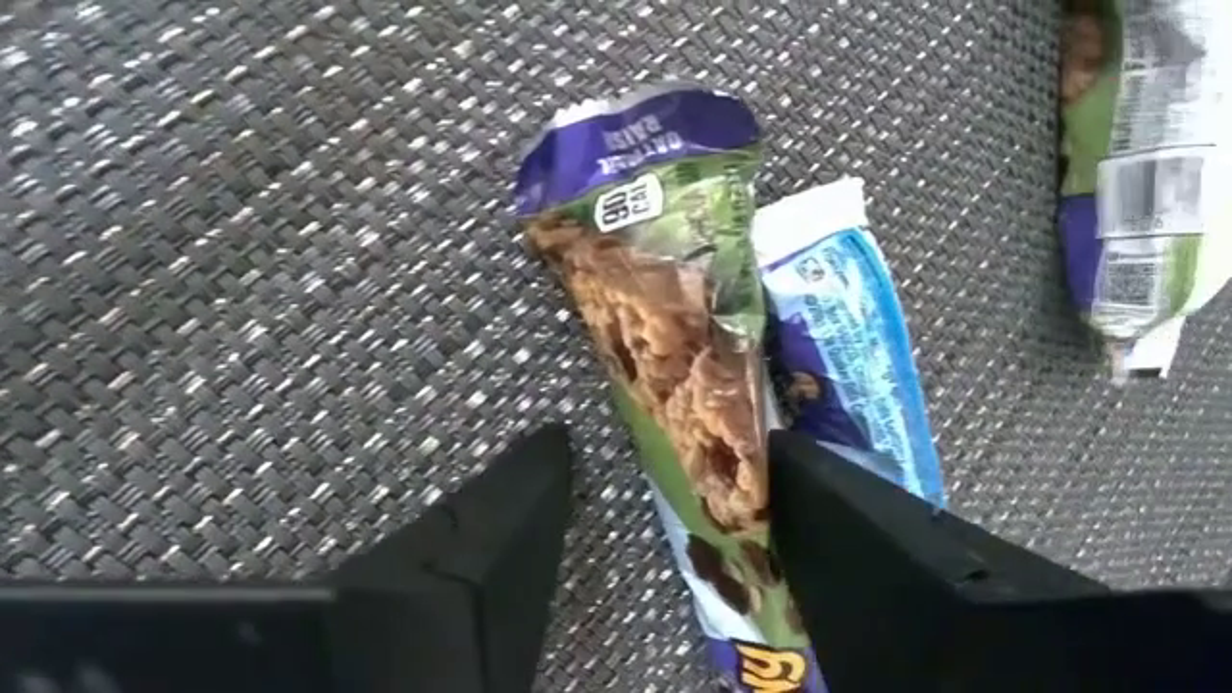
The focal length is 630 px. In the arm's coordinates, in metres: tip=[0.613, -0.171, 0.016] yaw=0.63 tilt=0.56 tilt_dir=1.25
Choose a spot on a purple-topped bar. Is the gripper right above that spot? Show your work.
Purple-topped bar: pixel (663, 330)
Where the gripper would land: (678, 460)
Gap right in the image ≈ -0.014 m
Gap up in the image ≈ 0.022 m
Image right, in the arm's axes = (cos(yaw), sin(yaw)) = (cos(0.63), sin(0.63)) = (0.808, 0.589)
Image up, in the arm's axes = (-sin(yaw), cos(yaw)) = (-0.589, 0.808)
Move = gap right · image right + gap up · image up = -0.014 · (0.808, 0.589) + 0.022 · (-0.589, 0.808) = (-0.024, 0.010) m
Goal = tip + move = (0.613, -0.171) + (-0.024, 0.010) = (0.589, -0.161) m
Length of the move = √((-0.024)² + 0.010²) = 0.026 m
Lined up (within 0.02 m)? 0.026 ≥ 0.02, so no
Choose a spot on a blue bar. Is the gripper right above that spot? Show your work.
Blue bar: pixel (859, 347)
Where the gripper would land: (678, 460)
Gap right in the image ≈ 0.024 m
Gap up in the image ≈ 0.020 m
Image right, in the arm's axes = (cos(yaw), sin(yaw)) = (cos(0.63), sin(0.63)) = (0.808, 0.589)
Image up, in the arm's axes = (-sin(yaw), cos(yaw)) = (-0.589, 0.808)
Move = gap right · image right + gap up · image up = 0.024 · (0.808, 0.589) + 0.020 · (-0.589, 0.808) = (0.008, 0.030) m
Goal = tip + move = (0.613, -0.171) + (0.008, 0.030) = (0.621, -0.141) m
Length of the move = √(0.008² + 0.030²) = 0.031 m
Lined up (within 0.02 m)? 0.031 ≥ 0.02, so no
